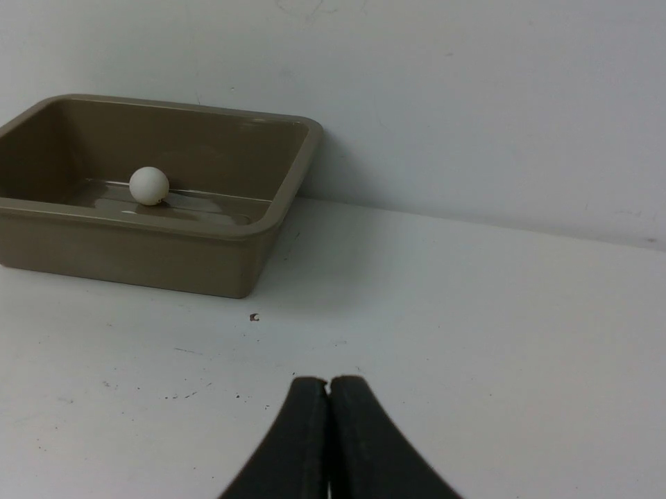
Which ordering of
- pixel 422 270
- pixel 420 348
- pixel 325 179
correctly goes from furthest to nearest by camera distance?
pixel 325 179 → pixel 422 270 → pixel 420 348

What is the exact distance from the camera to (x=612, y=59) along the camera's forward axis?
0.548m

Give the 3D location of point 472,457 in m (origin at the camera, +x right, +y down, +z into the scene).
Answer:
(0.092, 0.138, 0.420)

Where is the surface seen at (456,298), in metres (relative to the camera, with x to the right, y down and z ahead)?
(0.108, 0.043, 0.556)

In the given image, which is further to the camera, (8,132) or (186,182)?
(186,182)

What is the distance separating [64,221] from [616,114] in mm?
483

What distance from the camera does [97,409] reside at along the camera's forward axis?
0.439m

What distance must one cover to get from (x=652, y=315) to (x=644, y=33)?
9.21 inches

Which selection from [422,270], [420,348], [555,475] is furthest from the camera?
[422,270]

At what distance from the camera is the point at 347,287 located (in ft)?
1.846

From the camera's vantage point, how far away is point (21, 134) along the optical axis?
0.620 meters

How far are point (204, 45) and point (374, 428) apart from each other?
59.6 cm

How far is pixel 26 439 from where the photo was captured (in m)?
0.416

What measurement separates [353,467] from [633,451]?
1.351 ft

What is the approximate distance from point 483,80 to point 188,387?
37.4 centimetres

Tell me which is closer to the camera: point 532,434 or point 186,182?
point 532,434

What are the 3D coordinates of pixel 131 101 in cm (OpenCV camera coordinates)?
(-21.3, -15.7, 66.3)

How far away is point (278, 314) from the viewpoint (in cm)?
52.9

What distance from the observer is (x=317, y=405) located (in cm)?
10.1

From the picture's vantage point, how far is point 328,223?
650 mm

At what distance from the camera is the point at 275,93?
638 mm

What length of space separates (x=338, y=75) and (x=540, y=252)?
26.0 cm
